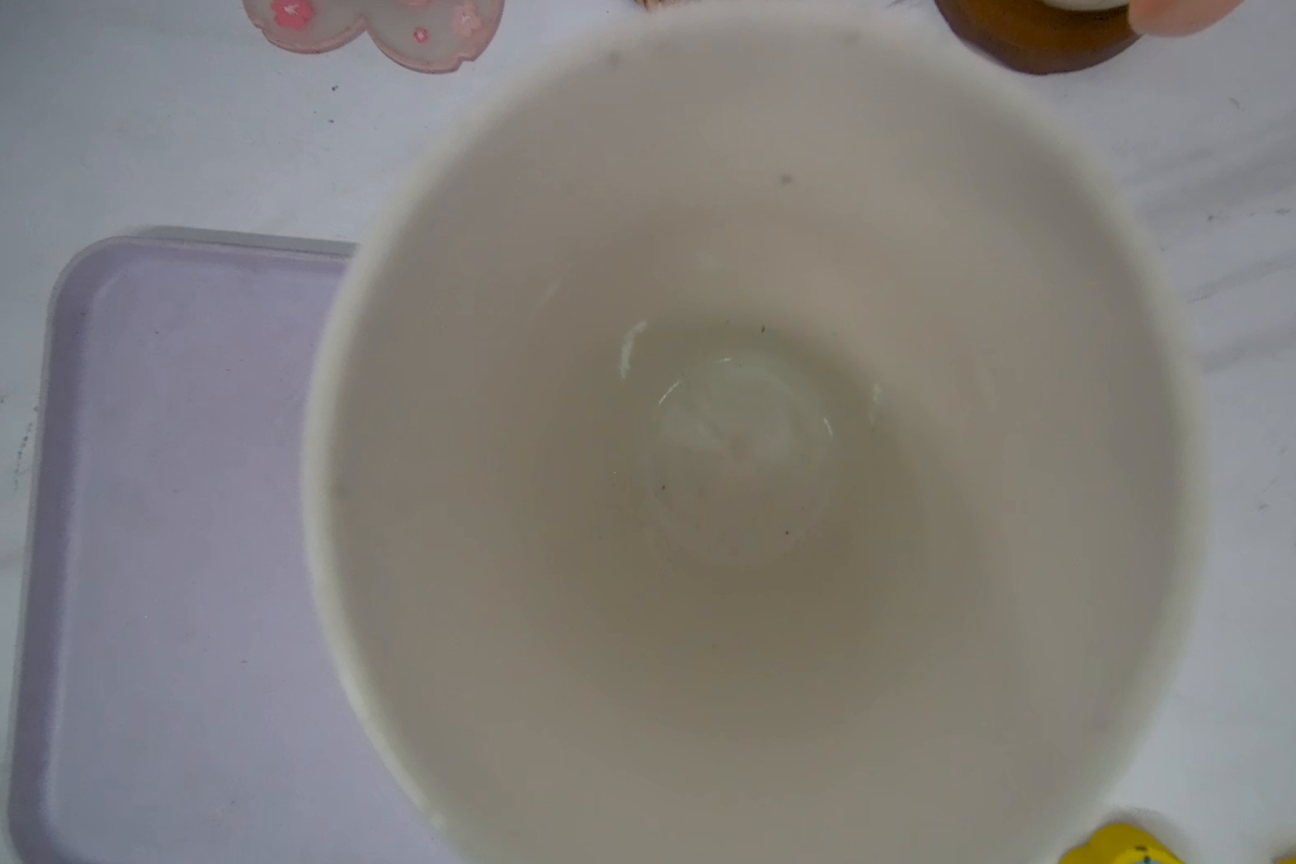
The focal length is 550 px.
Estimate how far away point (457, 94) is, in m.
0.242
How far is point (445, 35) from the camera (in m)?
0.242
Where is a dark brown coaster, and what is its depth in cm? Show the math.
Location: (1038, 37)
Endpoints: (959, 36), (1136, 36)
Size in pixels = 1136 − 959 = 177 px
True size ≈ 6.9 cm
Depth = focal length × true size / size in pixels = 550 × 6.9 / 177 = 21.4 cm
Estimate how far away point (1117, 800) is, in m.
0.231
